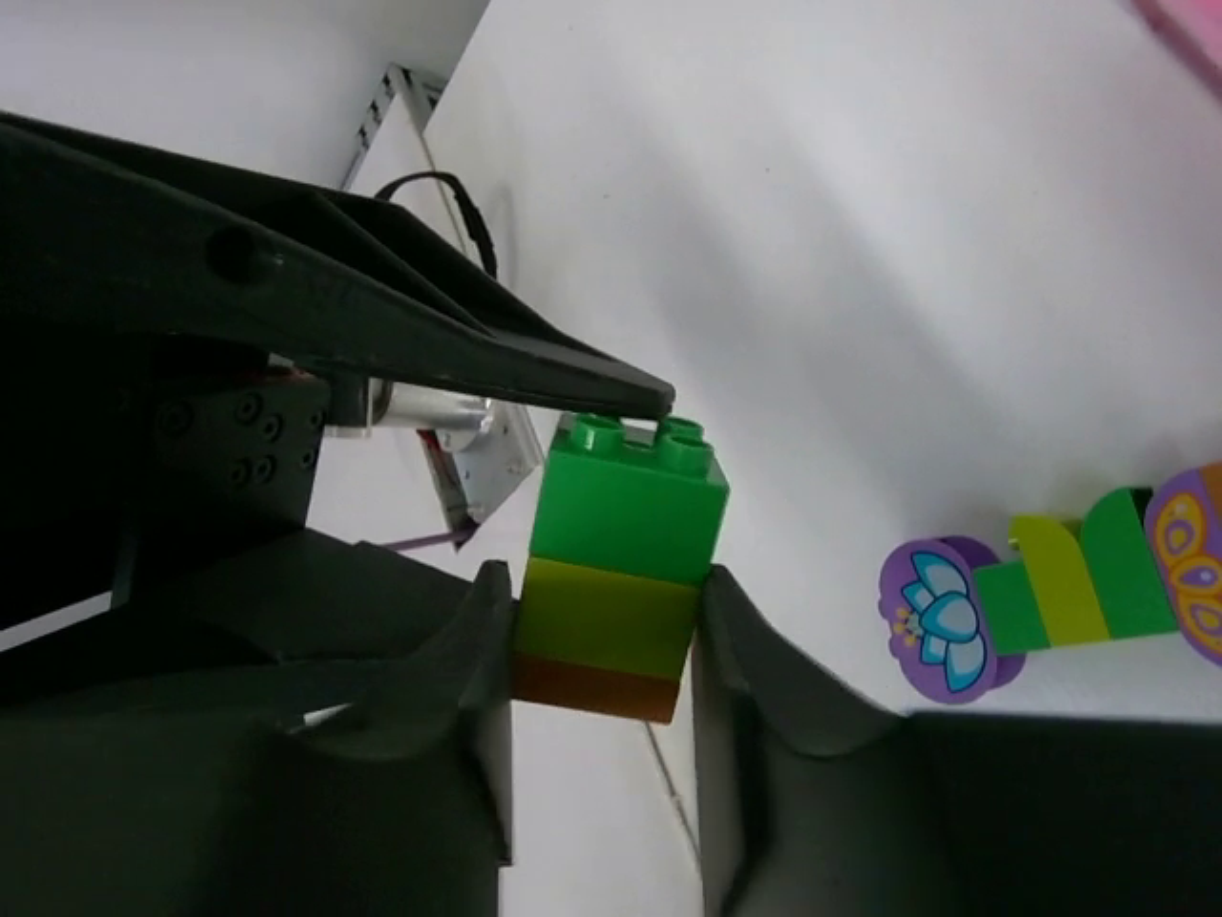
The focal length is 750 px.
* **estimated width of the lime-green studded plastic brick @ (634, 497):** 31 mm
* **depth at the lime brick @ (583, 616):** 133 mm
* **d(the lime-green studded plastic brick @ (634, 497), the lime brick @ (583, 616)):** 24 mm
